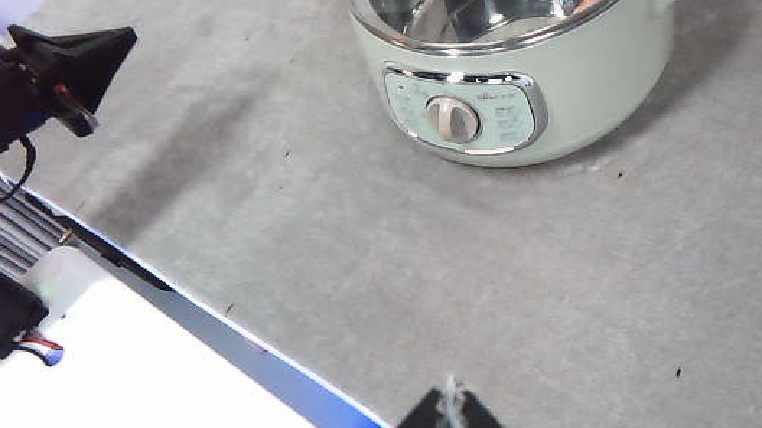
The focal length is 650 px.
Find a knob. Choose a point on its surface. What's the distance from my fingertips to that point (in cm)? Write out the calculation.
Where the fingertips would meet: pixel (455, 403), depth ≈ 13.4 cm
Knob: pixel (452, 117), depth ≈ 44.2 cm
Ahead = object depth - fingertip depth = 44.2 - 13.4 = 30.8 cm
Right of the fingertips ≈ -0.2 cm
Down from the fingertips ≈ -13.5 cm
Straight-line distance = √(ahead² + right² + down²) = √(30.8² + (-0.2)² + (-13.5)²) = 33.6 cm
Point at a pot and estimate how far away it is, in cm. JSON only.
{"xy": [513, 45], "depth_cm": 40.4}
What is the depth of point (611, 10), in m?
0.40
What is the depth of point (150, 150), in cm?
63.2
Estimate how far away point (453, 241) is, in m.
0.50
